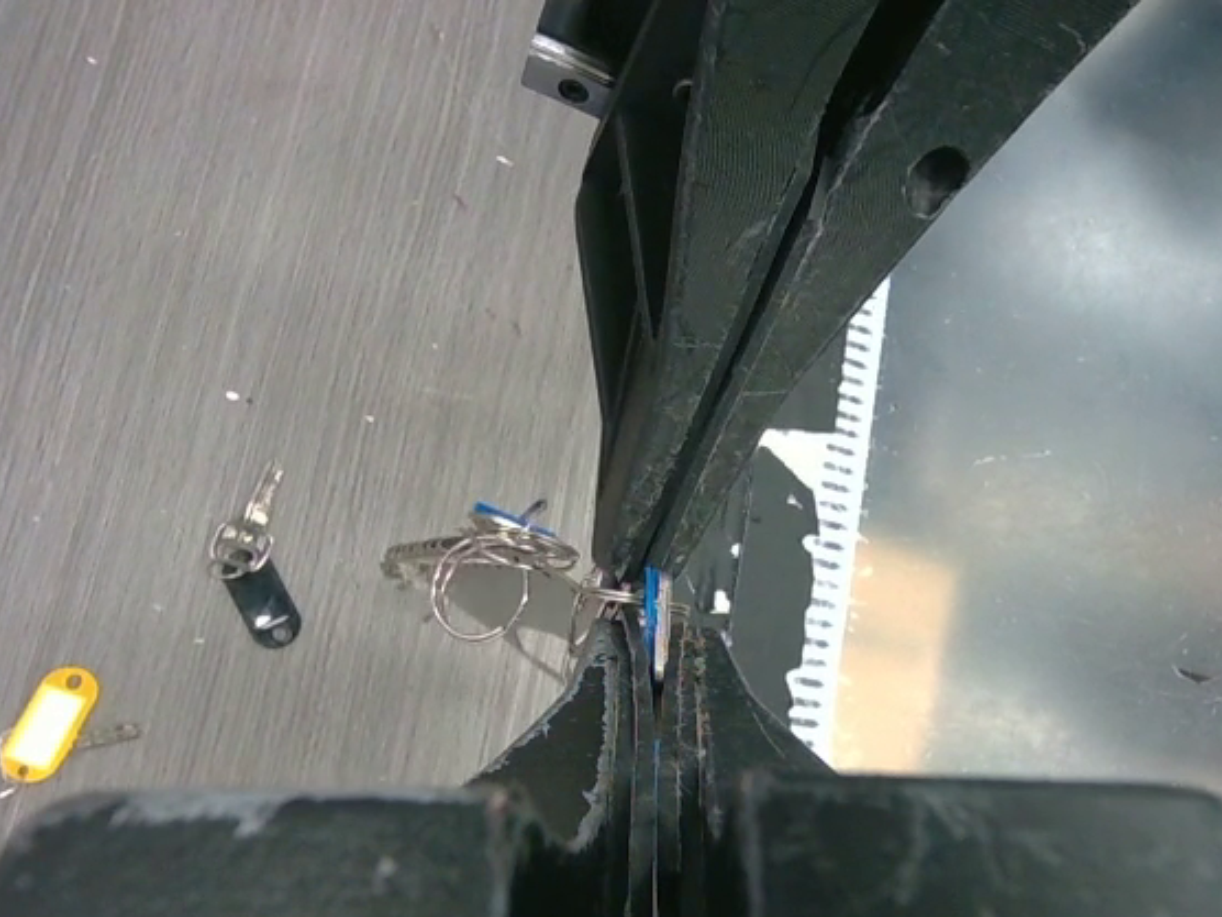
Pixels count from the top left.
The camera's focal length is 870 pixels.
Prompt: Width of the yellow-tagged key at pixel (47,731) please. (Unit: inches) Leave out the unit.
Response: 0.9

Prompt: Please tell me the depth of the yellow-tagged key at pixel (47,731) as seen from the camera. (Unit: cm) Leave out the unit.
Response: 35.7

